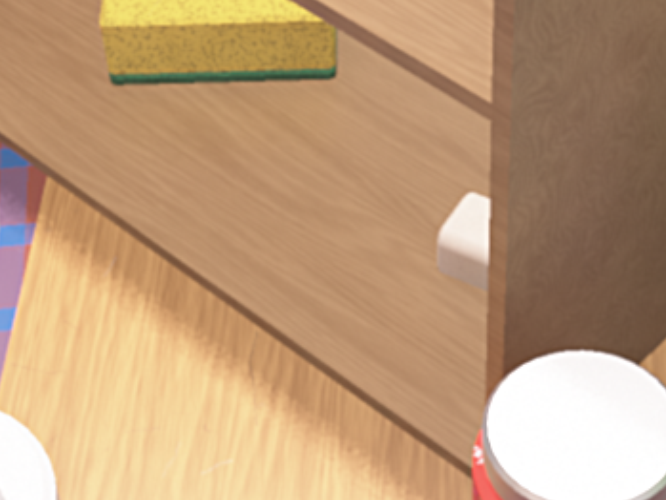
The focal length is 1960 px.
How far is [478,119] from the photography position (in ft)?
2.808

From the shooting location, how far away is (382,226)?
0.817 metres

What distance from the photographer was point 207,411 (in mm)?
766

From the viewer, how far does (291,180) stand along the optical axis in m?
0.837

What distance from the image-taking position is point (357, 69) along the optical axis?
0.881 meters

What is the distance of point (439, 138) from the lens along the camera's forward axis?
849mm

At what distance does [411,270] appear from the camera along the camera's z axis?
0.800 metres

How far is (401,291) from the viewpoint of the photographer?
79.2 centimetres
